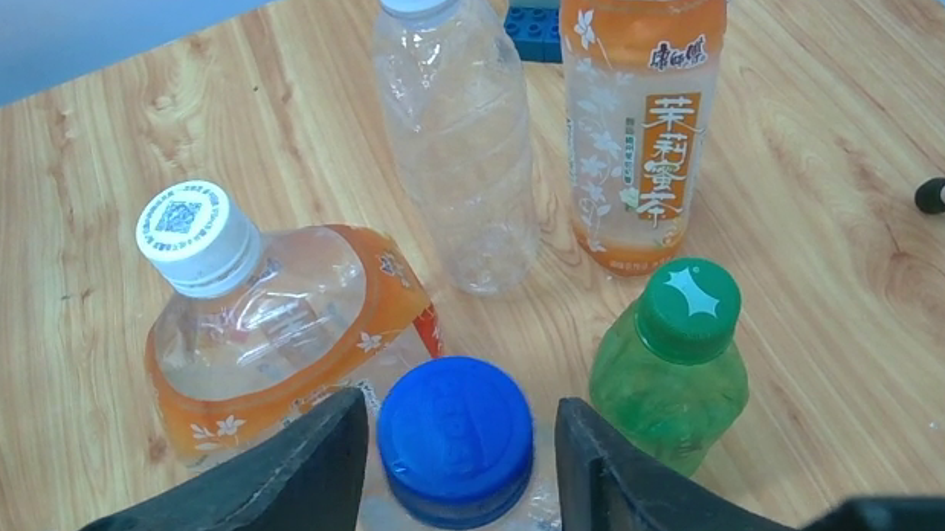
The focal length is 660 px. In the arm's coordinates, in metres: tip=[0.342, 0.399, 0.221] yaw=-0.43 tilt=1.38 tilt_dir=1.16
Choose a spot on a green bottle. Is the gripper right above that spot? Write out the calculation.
Green bottle: pixel (669, 376)
Where the gripper would land: (458, 406)
Offset right in the image: about 0.062 m
Offset up in the image: about 0.036 m
Image right, in the arm's axes = (cos(yaw), sin(yaw)) = (cos(-0.43), sin(-0.43)) = (0.909, -0.417)
Image up, in the arm's axes = (-sin(yaw), cos(yaw)) = (0.417, 0.909)
Move = offset right * image right + offset up * image up = 0.062 * (0.909, -0.417) + 0.036 * (0.417, 0.909) = (0.071, 0.007) m
Target = tip + move = (0.342, 0.399) + (0.071, 0.007) = (0.413, 0.406) m
Distance to move = sqrt(0.071^2 + 0.007^2) = 0.071 m
Lined up (within 0.02 m)? 0.071 >= 0.02, so no
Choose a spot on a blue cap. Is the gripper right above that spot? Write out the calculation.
Blue cap: pixel (452, 414)
Where the gripper would land: (458, 406)
Offset right in the image: about 0.003 m
Offset up in the image: about -0.013 m
Image right, in the arm's axes = (cos(yaw), sin(yaw)) = (cos(-0.43), sin(-0.43)) = (0.909, -0.417)
Image up, in the arm's axes = (-sin(yaw), cos(yaw)) = (0.417, 0.909)
Move = offset right * image right + offset up * image up = 0.003 * (0.909, -0.417) + (-0.013) * (0.417, 0.909) = (-0.003, -0.013) m
Target = tip + move = (0.342, 0.399) + (-0.003, -0.013) = (0.339, 0.386) m
Distance to move = sqrt((-0.003)^2 + (-0.013)^2) = 0.013 m
Lined up (within 0.02 m)? 0.013 < 0.02, so yes
